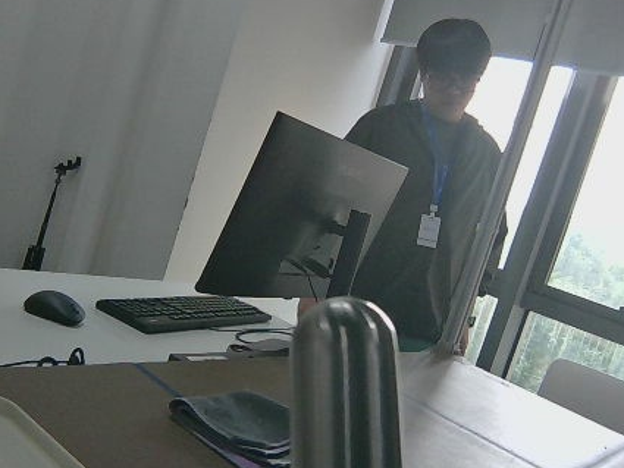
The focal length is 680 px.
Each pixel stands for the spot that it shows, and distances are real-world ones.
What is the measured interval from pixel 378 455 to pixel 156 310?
1.322 m

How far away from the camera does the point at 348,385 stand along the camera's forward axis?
121mm

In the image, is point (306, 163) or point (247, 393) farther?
point (306, 163)

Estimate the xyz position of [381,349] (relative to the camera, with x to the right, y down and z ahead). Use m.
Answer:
(0.013, 0.021, 0.126)

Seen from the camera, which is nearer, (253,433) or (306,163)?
(253,433)

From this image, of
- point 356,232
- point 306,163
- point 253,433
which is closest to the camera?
point 253,433

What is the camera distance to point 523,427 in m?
1.058

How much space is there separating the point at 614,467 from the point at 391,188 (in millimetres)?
699

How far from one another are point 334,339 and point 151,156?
2565 mm

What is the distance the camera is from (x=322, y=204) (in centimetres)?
126.8

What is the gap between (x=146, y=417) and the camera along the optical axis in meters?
0.672

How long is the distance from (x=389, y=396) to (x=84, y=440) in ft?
1.740

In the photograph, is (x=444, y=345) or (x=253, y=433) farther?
(x=444, y=345)

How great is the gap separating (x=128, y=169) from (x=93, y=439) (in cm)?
217.7

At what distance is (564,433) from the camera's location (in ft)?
3.621

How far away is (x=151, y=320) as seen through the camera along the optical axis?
1314 millimetres

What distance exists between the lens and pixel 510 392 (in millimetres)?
1265

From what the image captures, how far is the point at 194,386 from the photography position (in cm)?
79.9

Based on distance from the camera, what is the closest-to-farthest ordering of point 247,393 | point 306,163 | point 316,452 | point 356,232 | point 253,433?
point 316,452 < point 253,433 < point 247,393 < point 306,163 < point 356,232

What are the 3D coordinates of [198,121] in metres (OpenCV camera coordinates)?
(-0.411, -0.411, 2.483)

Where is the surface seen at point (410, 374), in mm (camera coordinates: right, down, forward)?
(168, 241, 1170)

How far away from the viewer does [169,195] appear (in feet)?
8.280

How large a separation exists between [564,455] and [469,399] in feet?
0.593
